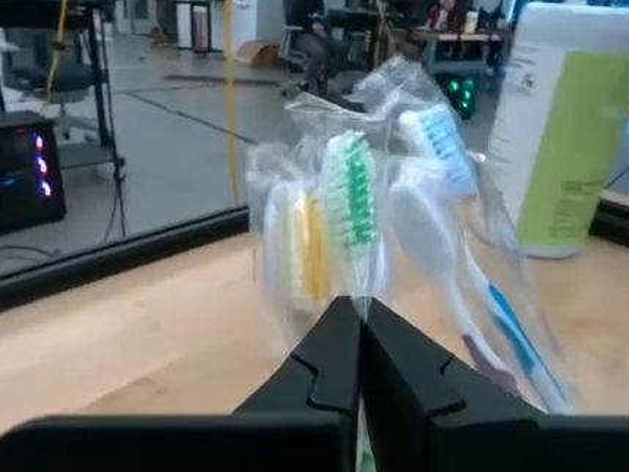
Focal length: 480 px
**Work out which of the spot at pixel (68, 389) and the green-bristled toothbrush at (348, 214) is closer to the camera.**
Should be the green-bristled toothbrush at (348, 214).

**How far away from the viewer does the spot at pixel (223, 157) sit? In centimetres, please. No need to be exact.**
The depth is 326 centimetres.

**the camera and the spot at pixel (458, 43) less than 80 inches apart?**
no

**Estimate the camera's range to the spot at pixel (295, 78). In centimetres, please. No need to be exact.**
Around 532 centimetres.

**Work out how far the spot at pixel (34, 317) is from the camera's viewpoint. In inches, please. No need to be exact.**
It's 12 inches away.

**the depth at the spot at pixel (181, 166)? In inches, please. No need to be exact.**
The depth is 120 inches.

